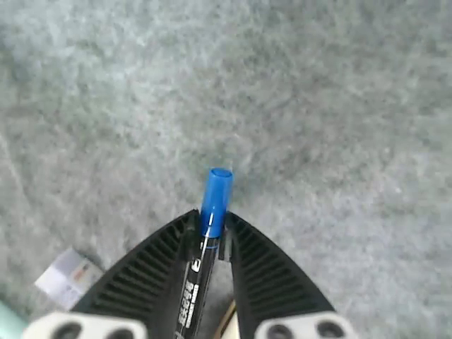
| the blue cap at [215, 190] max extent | 27mm |
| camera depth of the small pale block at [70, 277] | 138mm |
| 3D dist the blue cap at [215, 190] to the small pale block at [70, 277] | 78mm |
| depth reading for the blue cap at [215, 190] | 116mm |
